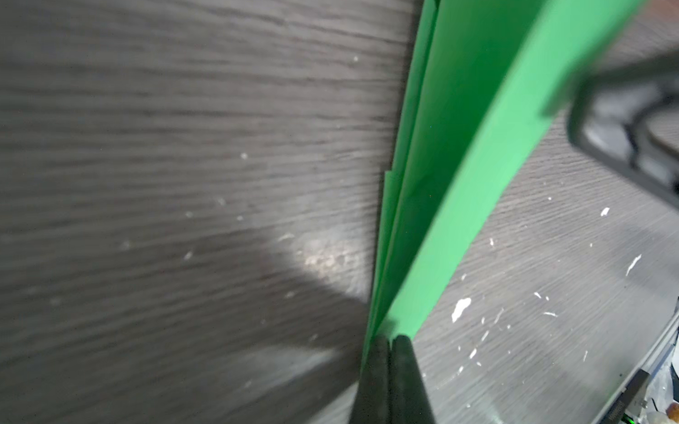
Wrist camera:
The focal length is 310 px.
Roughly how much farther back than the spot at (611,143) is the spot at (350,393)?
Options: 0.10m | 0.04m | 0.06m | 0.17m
0.04m

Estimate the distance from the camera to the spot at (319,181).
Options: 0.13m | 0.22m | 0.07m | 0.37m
0.07m

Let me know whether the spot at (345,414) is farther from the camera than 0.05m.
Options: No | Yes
Yes

